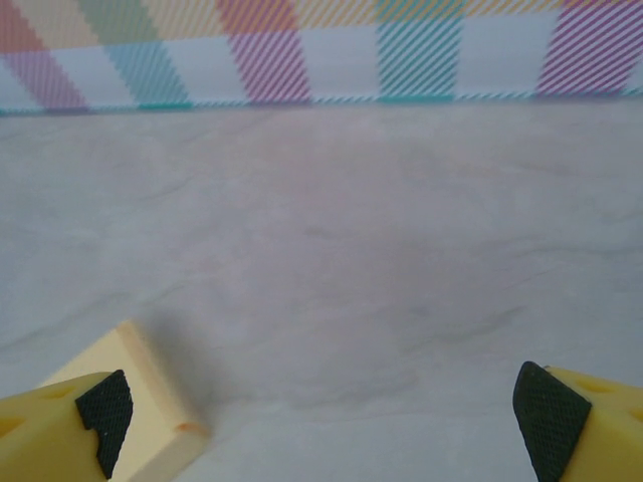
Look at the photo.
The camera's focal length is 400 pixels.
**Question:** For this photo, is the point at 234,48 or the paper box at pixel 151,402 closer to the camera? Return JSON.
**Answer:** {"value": "paper box at pixel 151,402"}

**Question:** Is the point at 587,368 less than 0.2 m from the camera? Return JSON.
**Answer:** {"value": false}

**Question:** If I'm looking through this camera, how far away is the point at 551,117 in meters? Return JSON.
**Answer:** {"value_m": 0.404}

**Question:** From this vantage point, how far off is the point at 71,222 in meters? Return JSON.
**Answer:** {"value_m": 0.433}

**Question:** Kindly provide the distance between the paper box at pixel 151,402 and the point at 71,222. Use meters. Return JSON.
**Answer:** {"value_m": 0.273}

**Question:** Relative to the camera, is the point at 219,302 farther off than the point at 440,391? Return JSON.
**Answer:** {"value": true}

